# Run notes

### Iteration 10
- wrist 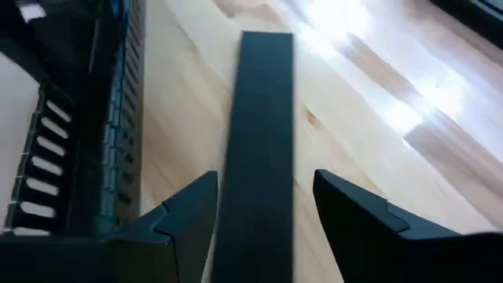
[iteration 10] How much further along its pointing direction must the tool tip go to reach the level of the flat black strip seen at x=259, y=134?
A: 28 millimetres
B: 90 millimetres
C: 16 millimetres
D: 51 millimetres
B

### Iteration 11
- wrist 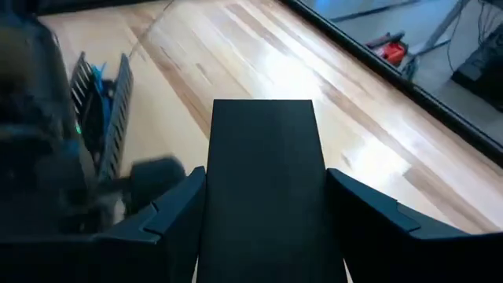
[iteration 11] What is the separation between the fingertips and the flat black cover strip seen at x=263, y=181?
17 millimetres
